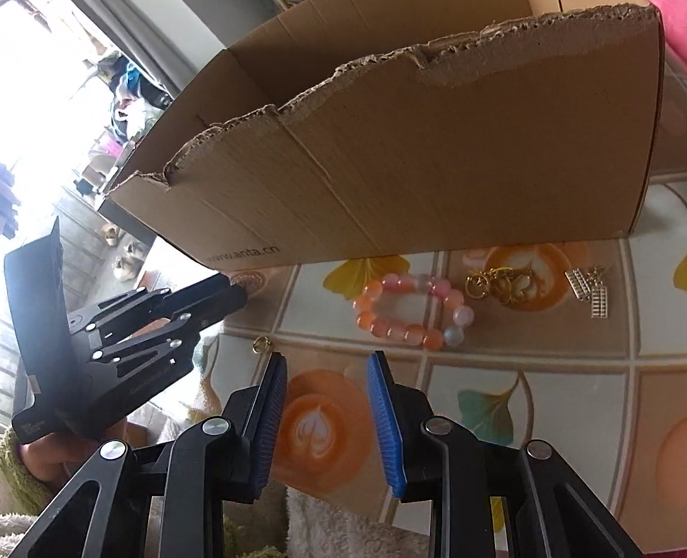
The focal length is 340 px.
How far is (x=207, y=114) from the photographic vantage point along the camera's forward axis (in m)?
0.265

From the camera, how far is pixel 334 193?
0.495 feet

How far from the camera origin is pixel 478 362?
14.7 cm

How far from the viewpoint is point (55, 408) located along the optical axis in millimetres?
118

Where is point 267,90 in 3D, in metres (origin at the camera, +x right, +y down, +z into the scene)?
(-0.082, -0.210, 0.327)

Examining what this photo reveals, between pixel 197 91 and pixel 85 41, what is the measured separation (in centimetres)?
254.2

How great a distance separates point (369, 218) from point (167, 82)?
1.788 metres

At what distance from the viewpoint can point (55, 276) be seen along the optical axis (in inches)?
4.50

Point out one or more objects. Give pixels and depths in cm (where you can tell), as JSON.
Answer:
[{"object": "small gold ring", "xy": [260, 343]}, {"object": "torn cardboard box", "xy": [427, 167], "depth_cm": 12.4}, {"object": "green fleece sleeve", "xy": [15, 474]}]

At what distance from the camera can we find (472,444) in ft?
0.231

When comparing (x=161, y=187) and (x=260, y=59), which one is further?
(x=260, y=59)

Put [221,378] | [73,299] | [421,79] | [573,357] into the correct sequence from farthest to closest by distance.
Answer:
[73,299] > [221,378] > [573,357] > [421,79]

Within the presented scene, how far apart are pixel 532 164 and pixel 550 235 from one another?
2.04 inches

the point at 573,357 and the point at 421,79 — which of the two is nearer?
the point at 421,79

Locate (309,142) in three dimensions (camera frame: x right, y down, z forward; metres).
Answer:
(-0.013, -0.053, 0.123)

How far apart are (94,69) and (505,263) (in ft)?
9.602

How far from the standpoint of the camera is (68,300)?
5.950 feet

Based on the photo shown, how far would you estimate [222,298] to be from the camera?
0.223 metres
